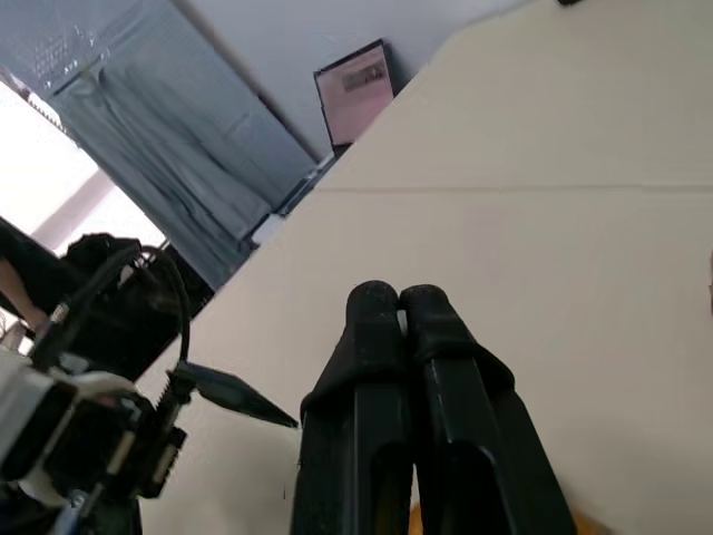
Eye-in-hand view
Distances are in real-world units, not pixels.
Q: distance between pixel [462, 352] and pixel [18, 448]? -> 0.197 m.
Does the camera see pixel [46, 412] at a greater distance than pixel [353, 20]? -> No.
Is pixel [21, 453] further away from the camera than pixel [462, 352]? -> Yes.
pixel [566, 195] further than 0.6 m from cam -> No.
